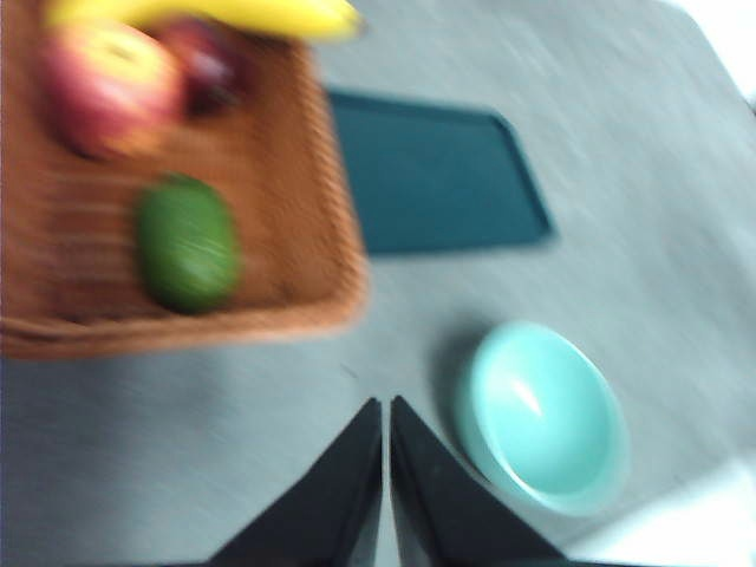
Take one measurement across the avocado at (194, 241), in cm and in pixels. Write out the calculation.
Actual size: about 5.2 cm
Edge pixels: (137, 256), (235, 232)
Size in pixels = sqrt((235 - 137)^2 + (256 - 232)^2) = 101 px
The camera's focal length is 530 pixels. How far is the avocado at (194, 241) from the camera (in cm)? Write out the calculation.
Distance from the camera = focal length * actual size / size in pixels = 530 * 5.2 / 101 = 27.3 cm
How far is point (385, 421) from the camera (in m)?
0.355
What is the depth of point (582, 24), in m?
0.765
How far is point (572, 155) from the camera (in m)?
0.603
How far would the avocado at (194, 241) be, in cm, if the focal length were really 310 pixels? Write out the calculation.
Distance from the camera = focal length * actual size / size in pixels = 310 * 5.2 / 101 = 16.0 cm
